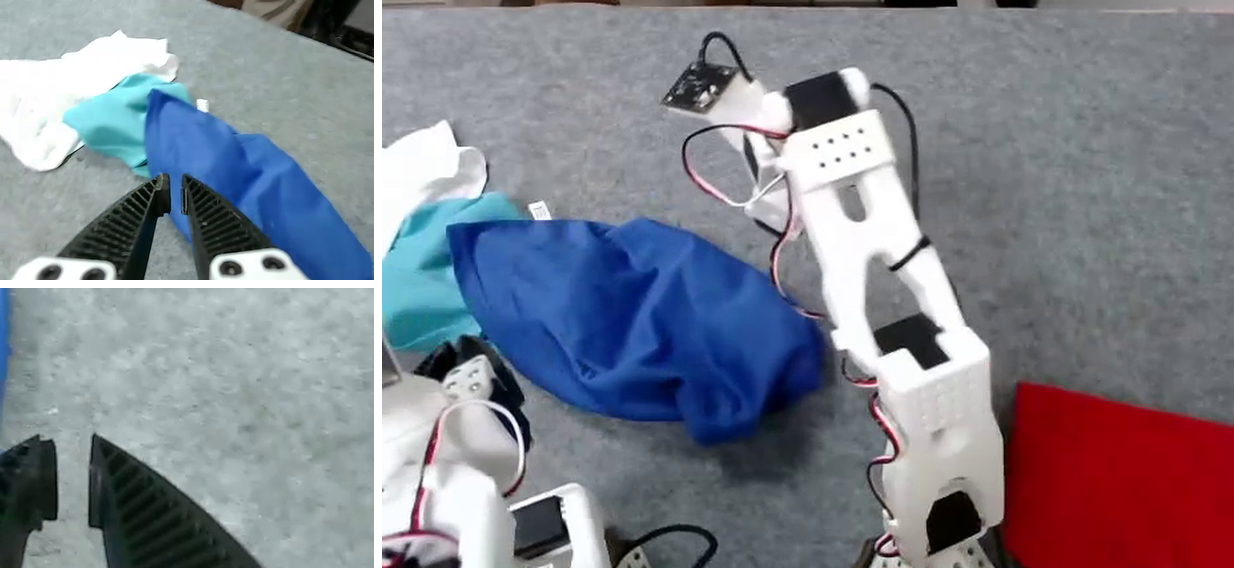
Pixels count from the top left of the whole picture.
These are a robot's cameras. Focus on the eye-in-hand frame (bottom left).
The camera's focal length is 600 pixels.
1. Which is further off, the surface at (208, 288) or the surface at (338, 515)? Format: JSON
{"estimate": "surface at (338, 515)"}
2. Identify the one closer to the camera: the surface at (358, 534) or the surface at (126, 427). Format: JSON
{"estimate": "surface at (126, 427)"}
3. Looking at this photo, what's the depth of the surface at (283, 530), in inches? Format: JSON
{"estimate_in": 9.7}
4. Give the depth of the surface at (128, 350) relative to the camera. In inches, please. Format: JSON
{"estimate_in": 8.0}
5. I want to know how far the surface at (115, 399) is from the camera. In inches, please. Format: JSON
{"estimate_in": 8.3}
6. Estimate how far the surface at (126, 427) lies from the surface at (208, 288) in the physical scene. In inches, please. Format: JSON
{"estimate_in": 2.2}
